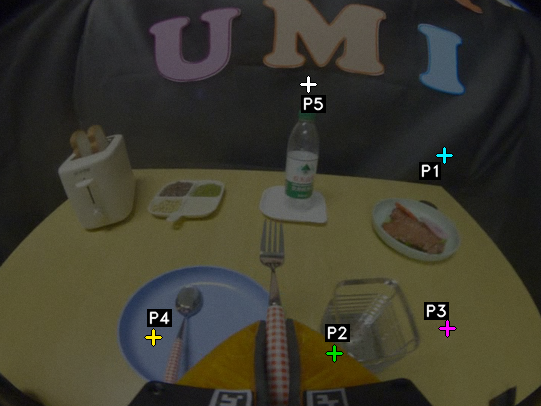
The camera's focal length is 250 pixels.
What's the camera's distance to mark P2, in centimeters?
9 centimeters.
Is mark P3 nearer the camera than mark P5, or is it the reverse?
Mark P3.
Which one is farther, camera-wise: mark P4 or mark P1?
Mark P1.
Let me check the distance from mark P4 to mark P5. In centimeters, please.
73 centimeters.
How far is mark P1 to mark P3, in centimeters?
64 centimeters.
